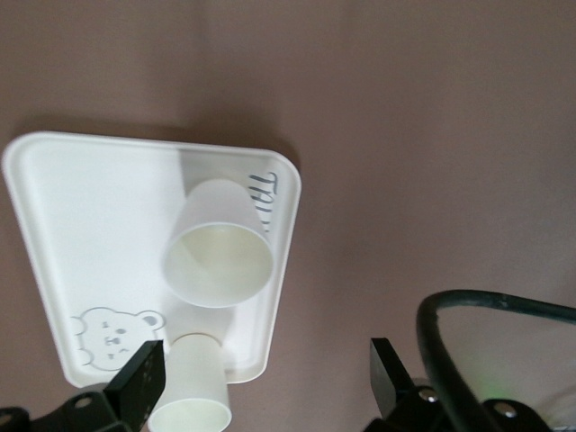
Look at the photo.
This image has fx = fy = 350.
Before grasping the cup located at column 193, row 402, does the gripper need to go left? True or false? true
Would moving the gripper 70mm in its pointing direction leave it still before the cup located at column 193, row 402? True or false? true
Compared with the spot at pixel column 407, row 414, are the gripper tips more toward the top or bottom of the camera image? top
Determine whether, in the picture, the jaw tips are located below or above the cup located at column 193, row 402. above
